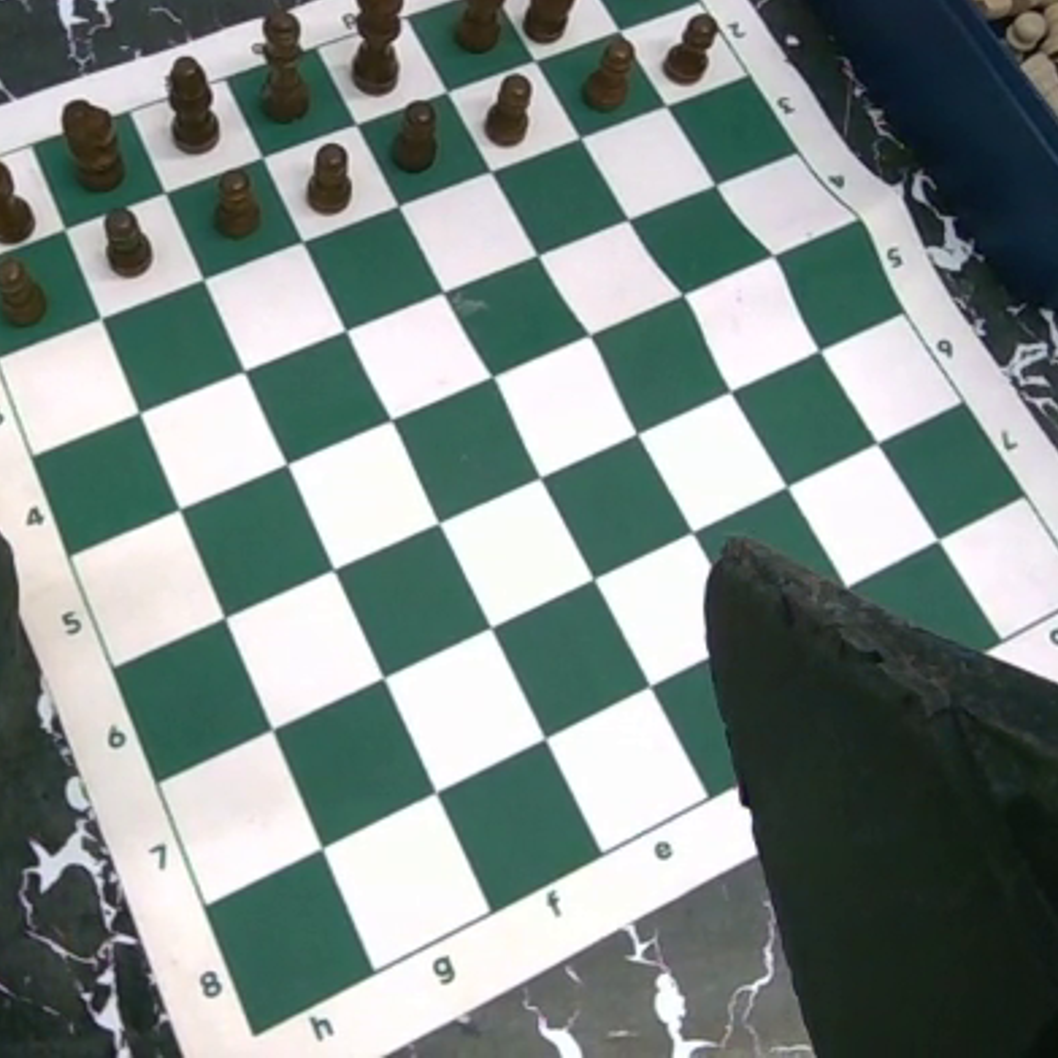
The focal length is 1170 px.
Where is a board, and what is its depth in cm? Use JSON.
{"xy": [377, 450], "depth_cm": 38.2}
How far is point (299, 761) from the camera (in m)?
0.347
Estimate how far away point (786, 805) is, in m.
0.120
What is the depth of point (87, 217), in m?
0.406
